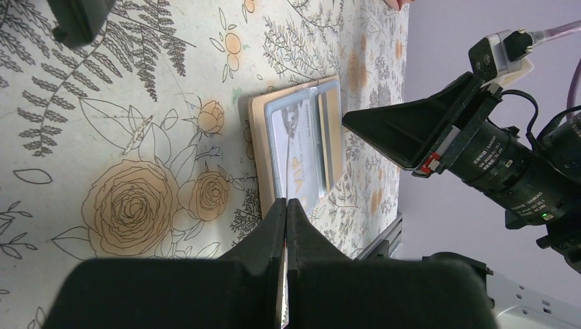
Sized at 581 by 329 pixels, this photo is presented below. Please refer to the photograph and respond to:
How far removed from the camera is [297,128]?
0.685ft

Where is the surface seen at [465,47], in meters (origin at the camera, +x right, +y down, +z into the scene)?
(0.380, -0.263, 0.639)

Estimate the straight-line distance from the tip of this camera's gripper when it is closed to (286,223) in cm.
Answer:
4.0

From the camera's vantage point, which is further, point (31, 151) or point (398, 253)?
point (398, 253)

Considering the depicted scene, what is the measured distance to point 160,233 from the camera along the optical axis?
127 mm

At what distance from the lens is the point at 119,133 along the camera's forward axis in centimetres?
10.8

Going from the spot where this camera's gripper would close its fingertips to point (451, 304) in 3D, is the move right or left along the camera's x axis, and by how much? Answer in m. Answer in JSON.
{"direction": "right", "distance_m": 0.019}

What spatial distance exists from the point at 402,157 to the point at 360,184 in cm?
12.8

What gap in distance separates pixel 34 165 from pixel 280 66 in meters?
0.150

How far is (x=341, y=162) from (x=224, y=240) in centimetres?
16.3

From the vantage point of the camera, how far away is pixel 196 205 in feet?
0.471

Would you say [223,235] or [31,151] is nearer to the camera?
[31,151]

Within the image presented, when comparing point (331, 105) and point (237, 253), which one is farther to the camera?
point (331, 105)

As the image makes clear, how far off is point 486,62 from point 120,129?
0.308 meters

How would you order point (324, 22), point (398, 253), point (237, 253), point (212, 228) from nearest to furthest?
point (237, 253) < point (212, 228) < point (324, 22) < point (398, 253)

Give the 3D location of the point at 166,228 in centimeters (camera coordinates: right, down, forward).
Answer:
(-5.5, 2.7, 12.9)

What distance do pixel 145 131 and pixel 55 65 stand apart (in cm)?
3.5

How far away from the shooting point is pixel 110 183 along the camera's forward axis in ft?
0.350

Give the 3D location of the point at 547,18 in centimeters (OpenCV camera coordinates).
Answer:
(49.7, -29.1, 57.0)

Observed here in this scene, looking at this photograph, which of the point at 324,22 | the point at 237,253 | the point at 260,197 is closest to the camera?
the point at 237,253

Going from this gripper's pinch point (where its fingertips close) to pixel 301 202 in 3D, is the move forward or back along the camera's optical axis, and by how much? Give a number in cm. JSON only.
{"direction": "forward", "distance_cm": 7.3}

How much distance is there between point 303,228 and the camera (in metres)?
0.102

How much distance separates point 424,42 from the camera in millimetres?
677

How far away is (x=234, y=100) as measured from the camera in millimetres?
163

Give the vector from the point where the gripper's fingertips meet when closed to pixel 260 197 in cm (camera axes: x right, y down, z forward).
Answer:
(-1.8, 0.1, 4.0)

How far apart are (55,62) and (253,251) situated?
8.3 cm

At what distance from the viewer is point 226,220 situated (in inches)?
6.44
